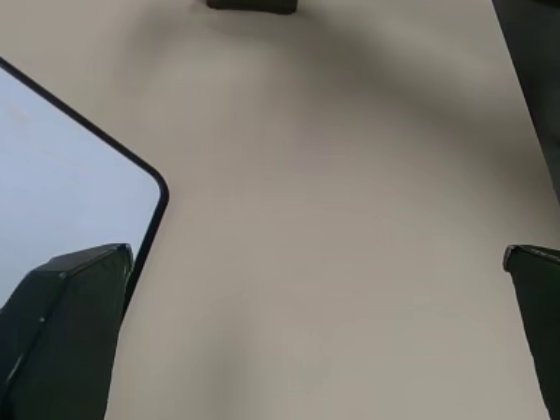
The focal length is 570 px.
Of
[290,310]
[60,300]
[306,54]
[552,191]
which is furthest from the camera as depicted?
[306,54]

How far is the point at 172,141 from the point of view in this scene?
324 millimetres

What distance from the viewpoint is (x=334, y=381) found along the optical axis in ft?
0.743

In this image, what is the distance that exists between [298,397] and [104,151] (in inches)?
5.81

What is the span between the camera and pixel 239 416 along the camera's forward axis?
0.214m

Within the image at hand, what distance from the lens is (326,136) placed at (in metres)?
0.336

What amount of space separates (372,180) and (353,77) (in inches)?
3.90

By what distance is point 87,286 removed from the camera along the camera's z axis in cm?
8.1

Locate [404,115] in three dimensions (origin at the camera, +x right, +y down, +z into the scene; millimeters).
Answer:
(78, -59, 354)

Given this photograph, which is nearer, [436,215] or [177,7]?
[436,215]

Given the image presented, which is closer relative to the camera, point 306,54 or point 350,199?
point 350,199

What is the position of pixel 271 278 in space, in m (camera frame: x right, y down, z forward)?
(-0.004, 0.032, 0.260)

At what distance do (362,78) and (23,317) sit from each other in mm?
338

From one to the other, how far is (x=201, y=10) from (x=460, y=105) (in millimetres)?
206

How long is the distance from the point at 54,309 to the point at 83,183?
197 millimetres

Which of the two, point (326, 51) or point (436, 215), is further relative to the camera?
point (326, 51)

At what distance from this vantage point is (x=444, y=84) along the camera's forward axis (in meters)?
0.379

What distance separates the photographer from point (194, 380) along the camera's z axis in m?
0.223

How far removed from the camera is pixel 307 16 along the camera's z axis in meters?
0.434

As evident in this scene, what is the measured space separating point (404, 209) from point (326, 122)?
0.261ft

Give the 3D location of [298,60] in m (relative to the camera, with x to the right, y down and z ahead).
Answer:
(0.013, -0.103, 0.390)

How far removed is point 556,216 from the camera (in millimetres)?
303

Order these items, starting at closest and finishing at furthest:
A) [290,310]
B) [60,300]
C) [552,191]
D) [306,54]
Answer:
[60,300] → [290,310] → [552,191] → [306,54]
